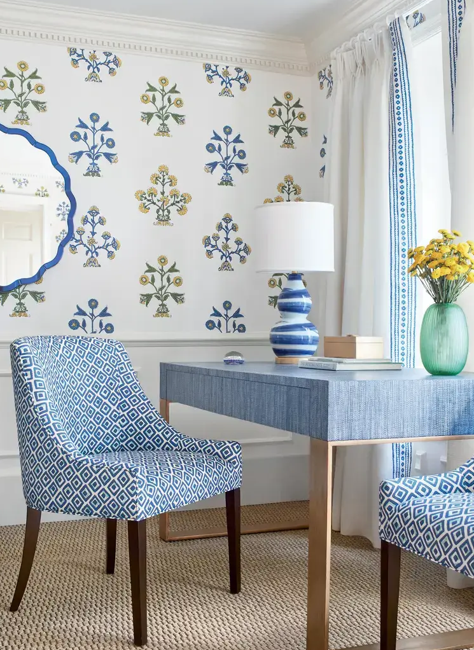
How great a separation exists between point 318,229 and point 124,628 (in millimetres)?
1512

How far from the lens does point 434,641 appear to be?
1.80 metres

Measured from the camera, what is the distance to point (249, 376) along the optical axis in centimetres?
205

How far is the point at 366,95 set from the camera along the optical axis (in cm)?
299

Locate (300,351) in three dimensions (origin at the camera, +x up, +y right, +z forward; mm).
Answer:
(-99, 238, 2647)

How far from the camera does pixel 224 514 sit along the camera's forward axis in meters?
3.29

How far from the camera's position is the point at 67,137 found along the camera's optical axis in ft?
10.5

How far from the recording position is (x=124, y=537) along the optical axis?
2.83m

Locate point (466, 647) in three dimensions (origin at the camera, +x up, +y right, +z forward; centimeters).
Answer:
(-82, 58, 179)

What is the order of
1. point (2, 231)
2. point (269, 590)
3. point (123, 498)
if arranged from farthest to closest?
point (2, 231), point (269, 590), point (123, 498)

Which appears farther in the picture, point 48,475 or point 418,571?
point 418,571

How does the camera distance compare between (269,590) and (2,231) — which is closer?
(269,590)

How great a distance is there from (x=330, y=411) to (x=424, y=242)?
1.56 metres

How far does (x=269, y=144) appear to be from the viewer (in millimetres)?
3555

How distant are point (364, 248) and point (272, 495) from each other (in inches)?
53.1

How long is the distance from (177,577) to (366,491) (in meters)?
0.90

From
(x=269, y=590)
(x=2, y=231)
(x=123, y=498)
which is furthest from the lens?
(x=2, y=231)

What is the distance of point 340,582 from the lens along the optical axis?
232cm

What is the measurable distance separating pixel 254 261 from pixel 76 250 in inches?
33.1

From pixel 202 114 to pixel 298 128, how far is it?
1.69ft

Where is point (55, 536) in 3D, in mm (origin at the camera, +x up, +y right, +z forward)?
(-865, -741, 2895)

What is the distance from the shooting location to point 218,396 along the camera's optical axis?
7.44ft

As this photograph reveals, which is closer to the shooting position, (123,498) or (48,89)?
(123,498)
